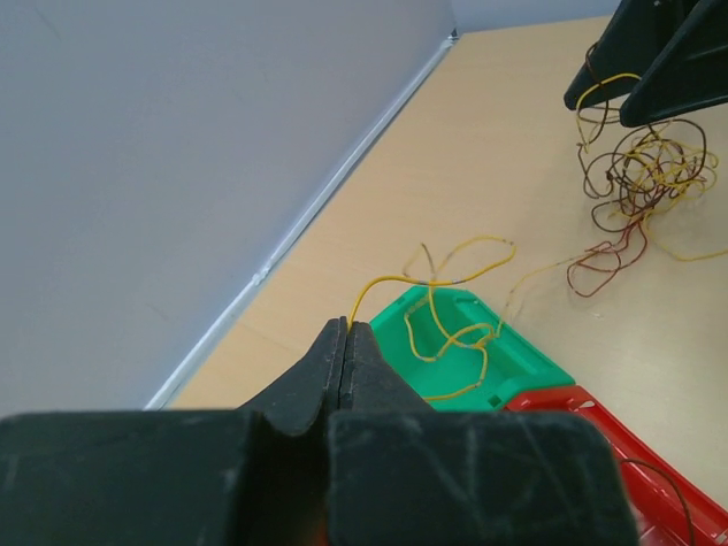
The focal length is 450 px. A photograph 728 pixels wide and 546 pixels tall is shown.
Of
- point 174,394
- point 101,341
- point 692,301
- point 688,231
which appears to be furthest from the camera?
point 174,394

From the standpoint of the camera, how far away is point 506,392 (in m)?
0.275

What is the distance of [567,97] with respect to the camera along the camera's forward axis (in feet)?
1.007

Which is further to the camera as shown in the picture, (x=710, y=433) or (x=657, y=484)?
(x=710, y=433)

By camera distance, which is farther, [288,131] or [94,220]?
[288,131]

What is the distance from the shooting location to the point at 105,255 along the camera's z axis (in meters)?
0.456

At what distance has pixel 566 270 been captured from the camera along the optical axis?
39.9 centimetres

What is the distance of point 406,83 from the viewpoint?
28.57 inches

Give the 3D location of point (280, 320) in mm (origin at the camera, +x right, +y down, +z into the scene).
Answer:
(-96, 54, 517)

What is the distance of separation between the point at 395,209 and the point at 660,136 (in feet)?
0.936

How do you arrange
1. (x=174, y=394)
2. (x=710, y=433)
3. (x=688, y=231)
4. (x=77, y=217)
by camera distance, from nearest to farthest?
(x=710, y=433) < (x=688, y=231) < (x=77, y=217) < (x=174, y=394)

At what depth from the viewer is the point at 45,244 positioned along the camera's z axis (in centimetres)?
41.5

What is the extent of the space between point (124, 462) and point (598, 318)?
0.388m

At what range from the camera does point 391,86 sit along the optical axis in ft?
2.305

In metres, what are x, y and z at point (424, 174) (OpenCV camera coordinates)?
(0.077, -0.124, 0.568)

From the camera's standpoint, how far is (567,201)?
0.445 metres

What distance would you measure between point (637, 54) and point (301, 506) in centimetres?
34.4

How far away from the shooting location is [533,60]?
2.031 ft

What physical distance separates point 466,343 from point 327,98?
405 mm

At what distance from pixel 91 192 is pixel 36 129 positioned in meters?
0.067

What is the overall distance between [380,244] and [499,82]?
0.302 meters

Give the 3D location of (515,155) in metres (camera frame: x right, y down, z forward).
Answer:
(0.175, -0.135, 0.518)

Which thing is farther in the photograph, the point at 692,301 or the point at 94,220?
the point at 94,220
